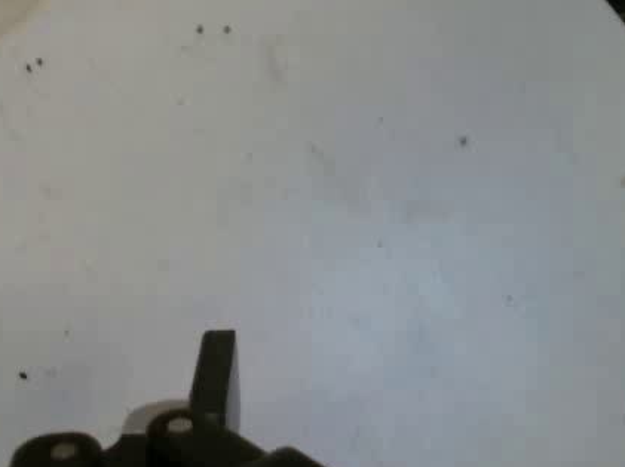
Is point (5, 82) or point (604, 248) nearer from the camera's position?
point (604, 248)

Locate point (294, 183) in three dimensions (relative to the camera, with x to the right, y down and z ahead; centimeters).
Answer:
(-0.6, -1.8, 31.5)

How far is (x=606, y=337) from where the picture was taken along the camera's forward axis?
28.9 centimetres

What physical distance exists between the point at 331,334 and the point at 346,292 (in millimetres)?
15

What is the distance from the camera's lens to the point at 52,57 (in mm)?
341

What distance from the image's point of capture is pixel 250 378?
0.964ft

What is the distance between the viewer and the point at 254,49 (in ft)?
1.10

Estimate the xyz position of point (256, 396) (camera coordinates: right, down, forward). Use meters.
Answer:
(-0.018, 0.053, 0.292)

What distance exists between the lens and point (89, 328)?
0.996ft

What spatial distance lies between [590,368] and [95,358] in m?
0.16

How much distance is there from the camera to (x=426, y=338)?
0.962 feet

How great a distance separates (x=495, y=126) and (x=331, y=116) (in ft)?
0.19

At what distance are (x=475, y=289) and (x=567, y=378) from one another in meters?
0.04

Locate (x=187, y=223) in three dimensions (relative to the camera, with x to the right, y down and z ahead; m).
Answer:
(-0.044, -0.004, 0.313)

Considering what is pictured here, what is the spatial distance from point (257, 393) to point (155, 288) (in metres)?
0.05

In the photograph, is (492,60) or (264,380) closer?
(264,380)

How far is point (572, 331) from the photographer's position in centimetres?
29.1

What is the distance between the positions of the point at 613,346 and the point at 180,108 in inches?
6.64

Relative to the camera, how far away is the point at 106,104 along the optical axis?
1.090 feet

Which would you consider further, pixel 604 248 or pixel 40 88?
pixel 40 88

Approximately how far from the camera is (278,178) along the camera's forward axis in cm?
31.6
